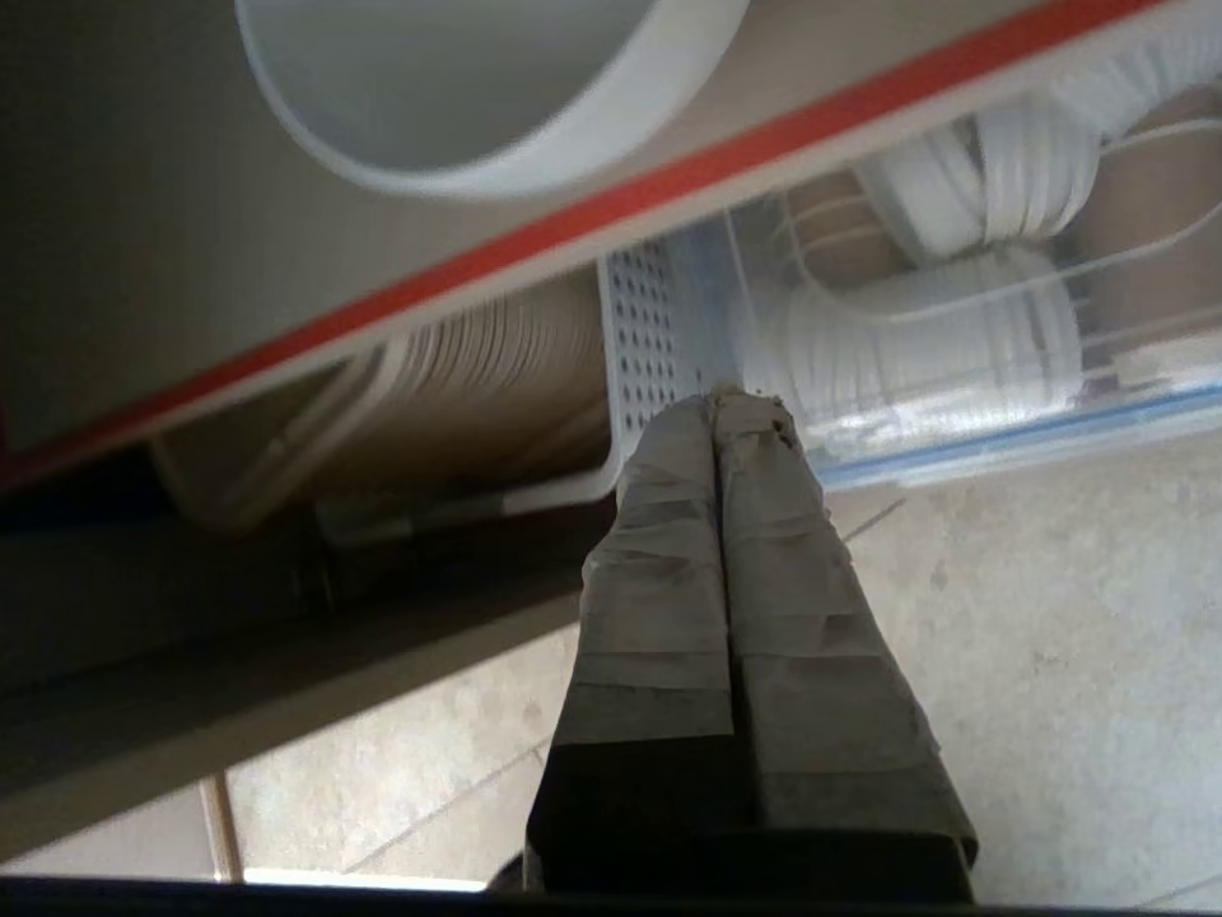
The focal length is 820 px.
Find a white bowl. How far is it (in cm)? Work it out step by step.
Position in the image: (457, 97)
Endpoints: (266, 99), (688, 99)
Size in the image = 688 − 266 = 422 px
Real size ≈ 8.8 cm
Depth = focal length × real size / size in the image = 820 × 8.8 / 422 = 17.1 cm
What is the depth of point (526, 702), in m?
0.861
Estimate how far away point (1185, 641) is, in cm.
57.0
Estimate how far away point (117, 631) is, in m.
0.570
